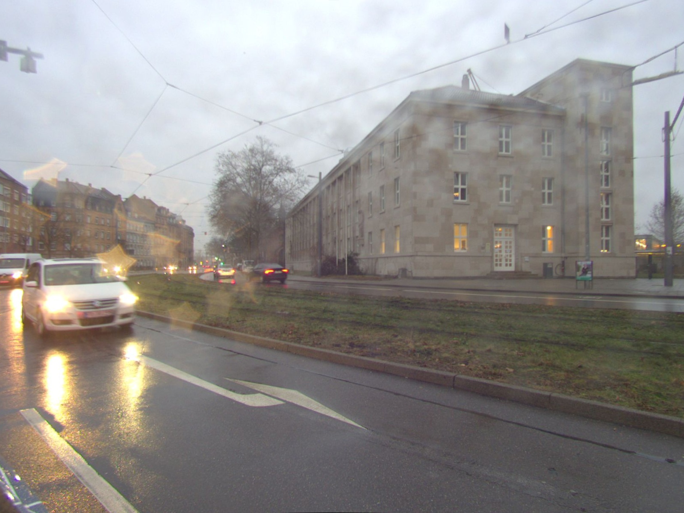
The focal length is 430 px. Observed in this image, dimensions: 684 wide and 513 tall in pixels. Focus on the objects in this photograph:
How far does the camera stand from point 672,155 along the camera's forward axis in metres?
22.2

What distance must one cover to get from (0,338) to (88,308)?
1.78 meters

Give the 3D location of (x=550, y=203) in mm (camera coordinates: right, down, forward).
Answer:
(15833, -3901, 32499)

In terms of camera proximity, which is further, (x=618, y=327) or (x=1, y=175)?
(x=1, y=175)

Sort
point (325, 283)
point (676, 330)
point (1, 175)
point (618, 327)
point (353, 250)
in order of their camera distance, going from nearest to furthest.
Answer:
point (676, 330) < point (618, 327) < point (325, 283) < point (353, 250) < point (1, 175)

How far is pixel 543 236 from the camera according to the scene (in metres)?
32.1

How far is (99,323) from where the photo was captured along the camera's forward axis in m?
9.12

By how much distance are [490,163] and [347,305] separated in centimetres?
2118

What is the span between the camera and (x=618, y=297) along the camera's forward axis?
1638 centimetres

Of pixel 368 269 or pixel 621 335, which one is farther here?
pixel 368 269

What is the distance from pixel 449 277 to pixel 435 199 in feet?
17.6

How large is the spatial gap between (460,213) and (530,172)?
6.52 meters

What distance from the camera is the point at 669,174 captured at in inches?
879

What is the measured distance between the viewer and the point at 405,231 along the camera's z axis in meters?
30.3

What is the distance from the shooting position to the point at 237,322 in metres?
9.80

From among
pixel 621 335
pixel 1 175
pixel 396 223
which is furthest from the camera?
pixel 1 175

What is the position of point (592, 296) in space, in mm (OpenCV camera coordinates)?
(9781, 1513, 16768)

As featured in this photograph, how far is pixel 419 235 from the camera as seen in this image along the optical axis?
1148 inches

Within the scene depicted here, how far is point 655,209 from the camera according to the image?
70.1 metres

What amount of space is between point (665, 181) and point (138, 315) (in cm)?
2540

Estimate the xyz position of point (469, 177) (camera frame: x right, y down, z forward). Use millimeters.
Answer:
(9051, -5442, 30309)

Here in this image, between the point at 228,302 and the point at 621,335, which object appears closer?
the point at 621,335

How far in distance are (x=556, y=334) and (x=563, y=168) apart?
91.7ft
